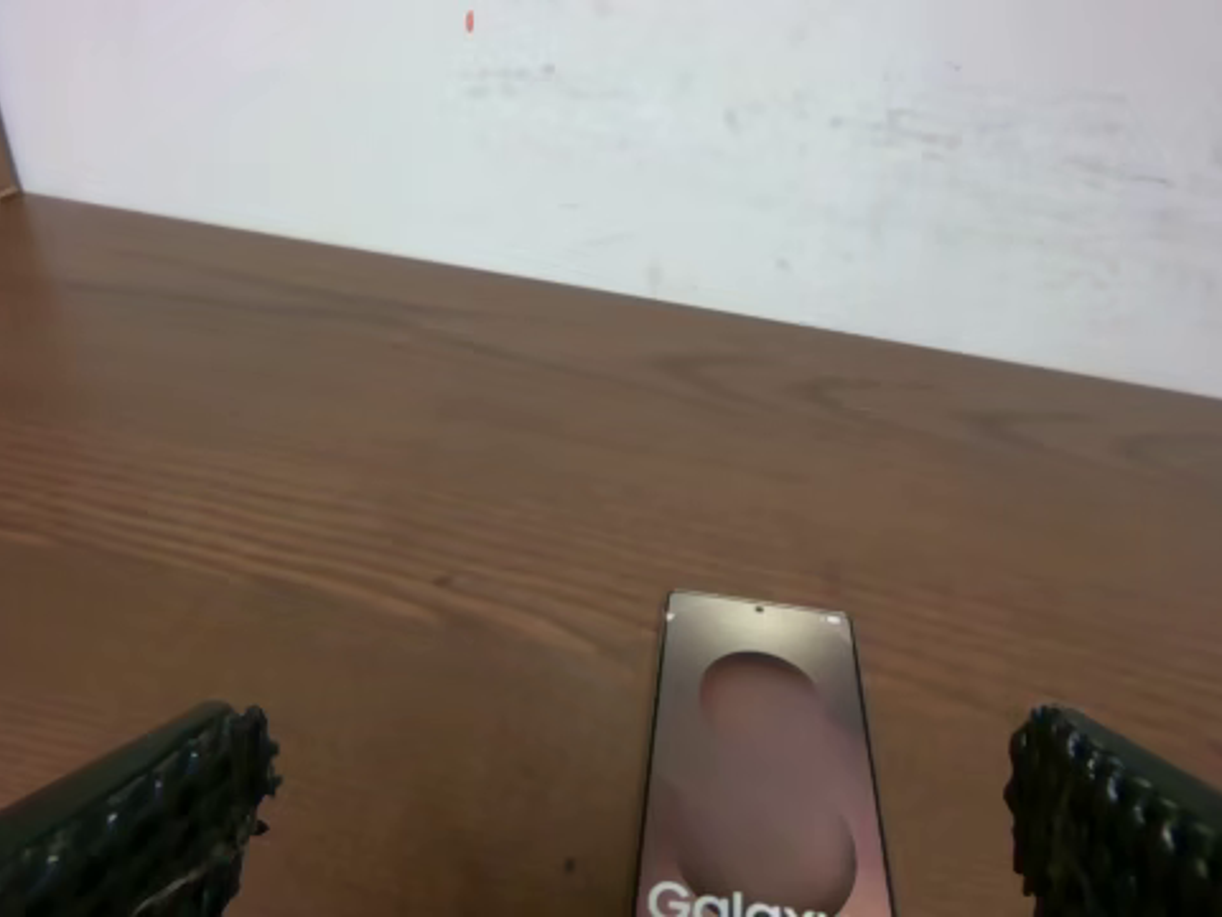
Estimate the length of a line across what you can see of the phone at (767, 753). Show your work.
Real span ≈ 7.5 cm
Edges: (650, 753), (869, 753)
Apparent span = 869 - 650 = 219 px
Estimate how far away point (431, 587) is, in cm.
33.3
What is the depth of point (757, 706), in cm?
29.3
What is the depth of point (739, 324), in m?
0.589
